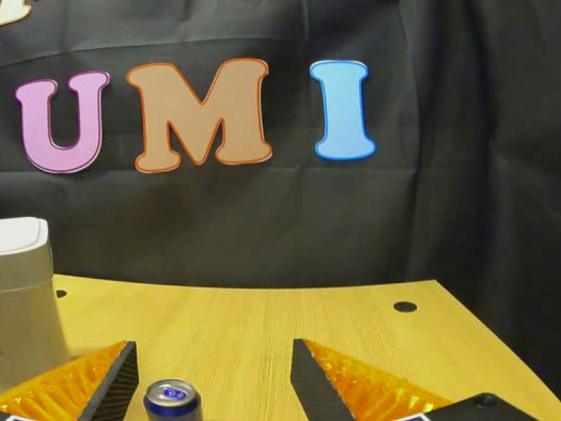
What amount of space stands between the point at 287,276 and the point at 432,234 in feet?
1.512

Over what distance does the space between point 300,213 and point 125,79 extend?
61.6 centimetres

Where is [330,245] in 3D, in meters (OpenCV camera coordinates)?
(0.141, 0.104, 0.959)

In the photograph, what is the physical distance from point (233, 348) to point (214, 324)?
114 mm

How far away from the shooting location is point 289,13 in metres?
0.840

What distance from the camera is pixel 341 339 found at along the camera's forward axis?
2.104 feet

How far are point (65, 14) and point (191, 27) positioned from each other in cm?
38.4

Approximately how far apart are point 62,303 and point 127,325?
21.0 centimetres

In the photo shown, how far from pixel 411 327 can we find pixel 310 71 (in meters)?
0.747

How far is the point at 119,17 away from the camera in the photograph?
2.546ft

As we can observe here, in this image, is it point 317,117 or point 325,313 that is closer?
point 325,313

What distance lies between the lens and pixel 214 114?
2.831 feet

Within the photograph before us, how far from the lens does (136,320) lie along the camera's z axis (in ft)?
2.238

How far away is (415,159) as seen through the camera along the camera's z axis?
958 millimetres

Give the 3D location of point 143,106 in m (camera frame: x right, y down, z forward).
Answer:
(-0.341, -0.313, 0.828)

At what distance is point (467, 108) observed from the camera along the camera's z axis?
96.7 centimetres

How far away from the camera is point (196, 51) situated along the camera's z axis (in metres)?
0.825

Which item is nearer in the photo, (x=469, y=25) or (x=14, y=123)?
(x=14, y=123)

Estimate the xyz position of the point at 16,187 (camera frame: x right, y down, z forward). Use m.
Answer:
(-0.739, -0.084, 0.794)

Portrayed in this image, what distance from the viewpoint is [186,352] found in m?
0.575
